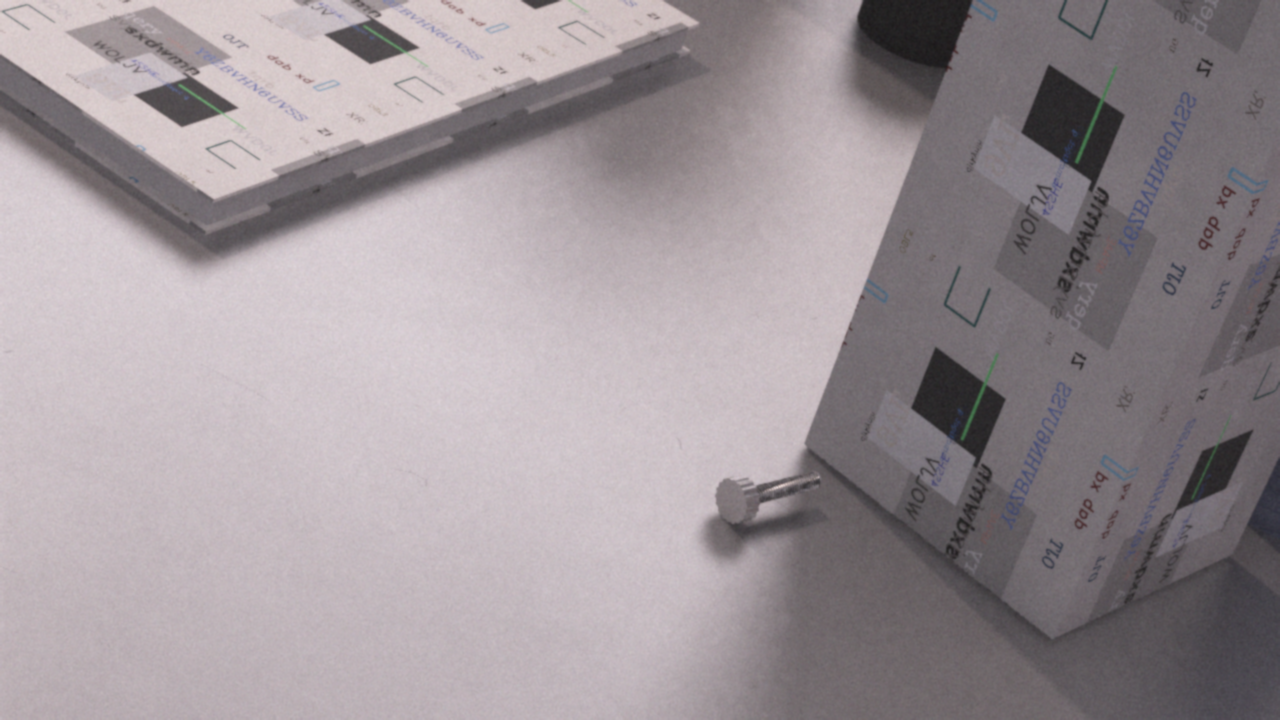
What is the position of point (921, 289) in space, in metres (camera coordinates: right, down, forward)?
(0.058, -0.014, 0.646)

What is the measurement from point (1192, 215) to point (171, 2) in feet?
0.879

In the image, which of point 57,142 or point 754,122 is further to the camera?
point 754,122

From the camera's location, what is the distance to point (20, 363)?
621 millimetres

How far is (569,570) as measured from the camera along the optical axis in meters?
0.616

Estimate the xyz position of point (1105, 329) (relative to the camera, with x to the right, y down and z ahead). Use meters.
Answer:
(0.091, -0.006, 0.616)

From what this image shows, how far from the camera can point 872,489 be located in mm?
667

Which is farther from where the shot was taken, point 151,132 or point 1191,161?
point 151,132

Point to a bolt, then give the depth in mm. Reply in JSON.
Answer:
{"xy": [749, 496], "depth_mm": 640}

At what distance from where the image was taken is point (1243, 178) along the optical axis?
0.587 meters

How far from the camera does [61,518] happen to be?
58.4 cm

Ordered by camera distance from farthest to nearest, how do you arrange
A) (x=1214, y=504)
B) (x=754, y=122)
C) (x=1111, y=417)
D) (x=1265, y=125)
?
(x=754, y=122)
(x=1214, y=504)
(x=1111, y=417)
(x=1265, y=125)

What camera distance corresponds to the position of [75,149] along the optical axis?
695 mm

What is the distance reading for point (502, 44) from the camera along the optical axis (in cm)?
77.5

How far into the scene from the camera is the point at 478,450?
64.1 centimetres

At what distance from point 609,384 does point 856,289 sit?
91 millimetres

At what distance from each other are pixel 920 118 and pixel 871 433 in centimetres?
18.6

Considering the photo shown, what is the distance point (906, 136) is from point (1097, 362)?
0.209 m
